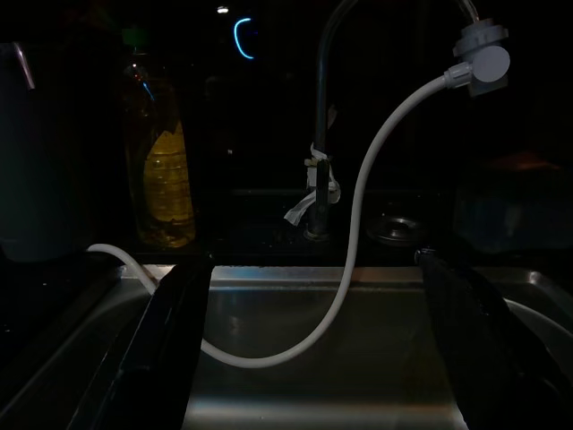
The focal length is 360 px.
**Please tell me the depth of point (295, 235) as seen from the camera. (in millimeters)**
roughly 488 millimeters

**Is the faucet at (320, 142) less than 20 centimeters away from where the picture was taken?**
no

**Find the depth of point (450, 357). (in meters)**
roughly 0.085 meters

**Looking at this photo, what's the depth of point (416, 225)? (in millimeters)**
roughly 478 millimeters

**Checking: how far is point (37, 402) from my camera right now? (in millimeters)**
roughly 305 millimeters

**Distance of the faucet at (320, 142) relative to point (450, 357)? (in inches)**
roughly 14.3 inches

